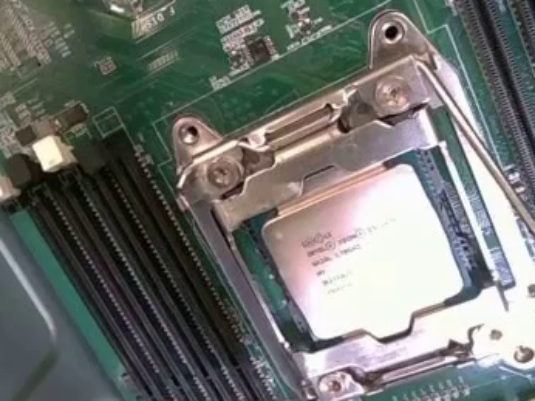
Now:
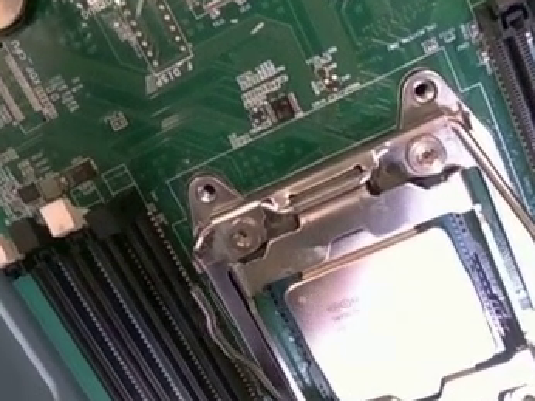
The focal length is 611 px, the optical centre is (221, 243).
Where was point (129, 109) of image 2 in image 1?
[116, 53]
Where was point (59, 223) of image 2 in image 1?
[50, 158]
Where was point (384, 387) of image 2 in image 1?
[357, 322]
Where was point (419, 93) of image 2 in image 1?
[388, 35]
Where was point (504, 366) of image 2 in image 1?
[472, 302]
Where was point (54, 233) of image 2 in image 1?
[45, 167]
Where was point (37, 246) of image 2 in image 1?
[31, 181]
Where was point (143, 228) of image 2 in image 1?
[128, 165]
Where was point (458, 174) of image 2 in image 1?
[423, 111]
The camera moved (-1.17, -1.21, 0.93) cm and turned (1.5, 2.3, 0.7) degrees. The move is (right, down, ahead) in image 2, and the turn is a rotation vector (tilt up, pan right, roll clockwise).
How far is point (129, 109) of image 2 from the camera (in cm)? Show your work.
In image 1: (116, 53)
Lens distortion: small
Without the rotation = (116, 53) rotated by (-1.5, -2.3, -0.7) degrees = (89, 70)
Shift in x = 89 - 129 = -40 px
Pixels from centre = 89 - 221 = -132 px
Depth = (focal length × move right - pixels from centre × move ahead) / shift = (611 × (-1.17) - (-132) × 0.93) / (-40) = (-714.87 - (-122.76)) / (-40) = -592.11 / (-40) = 14.8 cm
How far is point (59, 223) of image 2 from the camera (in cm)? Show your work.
In image 1: (50, 158)
Lens distortion: small
Without the rotation = (50, 158) rotated by (-1.5, -2.3, -0.7) degrees = (23, 176)
Shift in y = 176 - 223 = -47 px
Pixels from centre = 176 - 243 = -67 px
Depth = (focal length × move down - pixels from centre × move ahead) / shift = (611 × (-1.21) - (-67) × 0.93) / (-47) = (-739.31 - (-62.31)) / (-47) = -677 / (-47) = 14.4 cm
